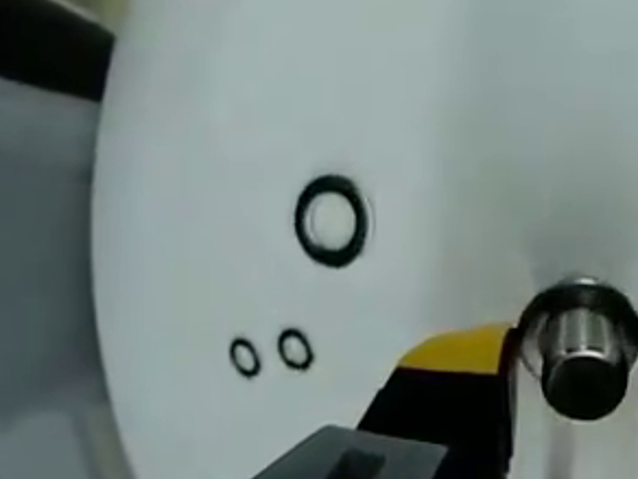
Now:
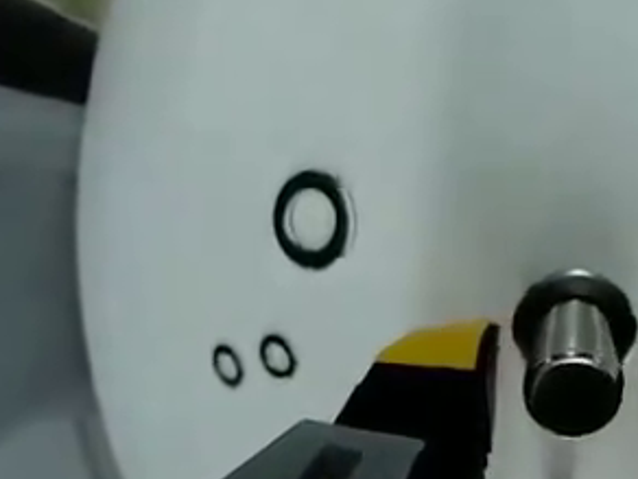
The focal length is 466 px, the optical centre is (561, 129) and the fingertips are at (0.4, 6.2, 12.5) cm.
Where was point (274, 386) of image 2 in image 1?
[291, 377]
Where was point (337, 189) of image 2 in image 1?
[357, 193]
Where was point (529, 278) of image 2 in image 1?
[539, 284]
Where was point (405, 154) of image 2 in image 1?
[420, 162]
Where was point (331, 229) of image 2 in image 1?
[350, 230]
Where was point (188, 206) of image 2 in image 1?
[206, 205]
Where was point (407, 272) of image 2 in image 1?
[419, 271]
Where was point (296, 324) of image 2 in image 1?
[314, 319]
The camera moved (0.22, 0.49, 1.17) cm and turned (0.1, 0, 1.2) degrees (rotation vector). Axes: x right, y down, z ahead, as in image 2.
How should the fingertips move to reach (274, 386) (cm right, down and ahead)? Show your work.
In image 1: (291, 377)
Lens distortion: too large to triangulate
Depth ≈ 13.3 cm
Right of the camera ≈ -11.0 cm
Down from the camera ≈ 9.8 cm
From the fingertips = (right, down, depth) - fingertips = (-11.0, 9.8, 13.3) - (0.4, 6.2, 12.5) = (-11.4, 3.6, 0.8) cm
If I closed now, would that point be between the fingertips? no
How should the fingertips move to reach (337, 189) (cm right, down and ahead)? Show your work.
In image 1: (357, 193)
Lens distortion: too large to triangulate
Depth ≈ 14.6 cm
Right of the camera ≈ -7.7 cm
Down from the camera ≈ 2.1 cm
From the fingertips = (right, down, depth) - fingertips = (-7.7, 2.1, 14.6) - (0.4, 6.2, 12.5) = (-8.1, -4.1, 2.1) cm
If I closed now, would that point be between the fingertips? no
